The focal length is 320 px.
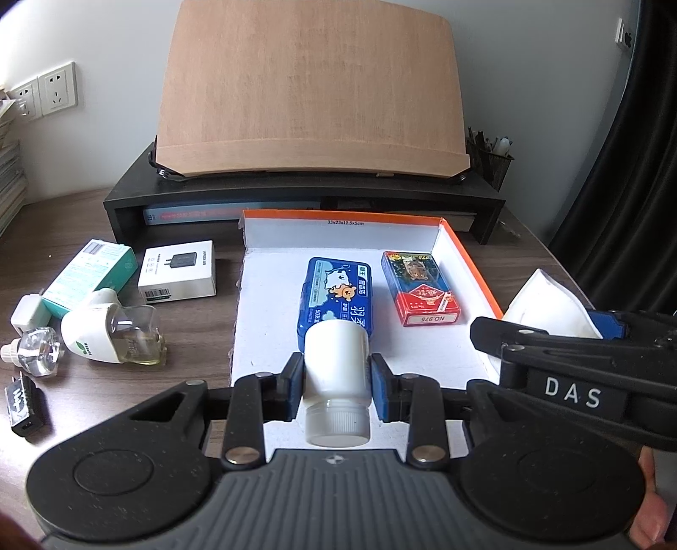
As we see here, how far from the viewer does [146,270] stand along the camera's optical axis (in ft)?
0.889

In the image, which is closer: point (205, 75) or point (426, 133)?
point (205, 75)

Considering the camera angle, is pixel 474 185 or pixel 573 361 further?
pixel 474 185

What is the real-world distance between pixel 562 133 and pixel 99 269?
0.882 m

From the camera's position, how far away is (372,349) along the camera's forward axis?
0.266 m

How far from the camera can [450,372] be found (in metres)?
0.258

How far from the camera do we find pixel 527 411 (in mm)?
71

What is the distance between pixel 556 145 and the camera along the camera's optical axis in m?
0.549

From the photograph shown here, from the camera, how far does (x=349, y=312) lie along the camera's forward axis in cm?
25.1

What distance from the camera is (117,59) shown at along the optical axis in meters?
0.301

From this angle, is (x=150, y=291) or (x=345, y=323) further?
(x=150, y=291)

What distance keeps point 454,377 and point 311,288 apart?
0.479 feet

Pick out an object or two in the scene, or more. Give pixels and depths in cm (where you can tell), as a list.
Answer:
- clear refill bottle (36, 351)
- small black adapter (23, 404)
- blue tin (339, 292): 26.6 cm
- wooden desk (142, 394)
- open box tray (457, 271): 32.1 cm
- red card pack (421, 292): 29.7 cm

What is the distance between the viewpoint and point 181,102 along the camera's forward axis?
28.8 cm

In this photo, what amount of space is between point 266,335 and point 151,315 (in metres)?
0.100

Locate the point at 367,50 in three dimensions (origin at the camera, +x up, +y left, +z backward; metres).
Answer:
(0.305, -0.039, -0.320)

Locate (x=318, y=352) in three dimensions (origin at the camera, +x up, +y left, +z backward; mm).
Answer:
(-28, 8, -139)

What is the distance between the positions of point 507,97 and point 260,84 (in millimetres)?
469
